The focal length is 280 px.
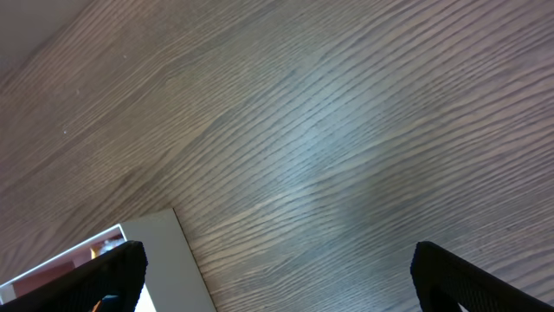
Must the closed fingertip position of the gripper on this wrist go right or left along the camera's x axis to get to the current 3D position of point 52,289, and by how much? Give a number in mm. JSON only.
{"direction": "left", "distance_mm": 49}

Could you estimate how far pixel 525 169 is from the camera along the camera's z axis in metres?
0.274

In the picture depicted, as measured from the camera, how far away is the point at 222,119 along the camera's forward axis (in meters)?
0.355

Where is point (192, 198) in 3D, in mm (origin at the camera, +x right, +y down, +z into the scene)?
(-106, 56, 364)

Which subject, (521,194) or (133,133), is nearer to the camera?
(521,194)

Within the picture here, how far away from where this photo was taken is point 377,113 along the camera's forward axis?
12.15 inches

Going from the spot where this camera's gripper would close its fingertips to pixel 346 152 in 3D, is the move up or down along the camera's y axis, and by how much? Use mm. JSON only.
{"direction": "up", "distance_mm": 38}

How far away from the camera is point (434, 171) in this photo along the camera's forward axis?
0.966 feet

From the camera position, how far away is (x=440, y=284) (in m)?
0.079

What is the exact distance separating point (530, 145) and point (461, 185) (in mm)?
72

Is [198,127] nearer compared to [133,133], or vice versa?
[198,127]

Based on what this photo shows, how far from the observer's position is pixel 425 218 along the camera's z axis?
296 millimetres

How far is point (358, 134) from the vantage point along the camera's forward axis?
1.029 ft

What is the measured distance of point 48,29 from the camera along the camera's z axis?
0.428 metres

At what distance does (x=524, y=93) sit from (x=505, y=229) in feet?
0.447

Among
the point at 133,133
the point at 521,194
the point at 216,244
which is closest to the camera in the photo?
the point at 521,194

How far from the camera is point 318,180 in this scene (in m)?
0.324

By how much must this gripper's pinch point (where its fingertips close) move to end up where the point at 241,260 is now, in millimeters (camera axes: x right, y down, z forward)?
(-40, 96, 252)

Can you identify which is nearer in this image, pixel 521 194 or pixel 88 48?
pixel 521 194

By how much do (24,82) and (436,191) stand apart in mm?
604

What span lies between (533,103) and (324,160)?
21.1cm

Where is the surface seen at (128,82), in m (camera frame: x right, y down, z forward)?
(-0.205, -0.101, 0.391)

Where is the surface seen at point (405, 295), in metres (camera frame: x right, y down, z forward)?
(0.141, 0.151, 0.300)

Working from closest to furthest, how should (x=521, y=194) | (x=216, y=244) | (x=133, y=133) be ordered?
(x=521, y=194) < (x=216, y=244) < (x=133, y=133)

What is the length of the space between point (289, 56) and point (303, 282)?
26.7 cm

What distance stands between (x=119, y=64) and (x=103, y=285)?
1.311 feet

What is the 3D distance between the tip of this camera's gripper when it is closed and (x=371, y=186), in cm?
24.0
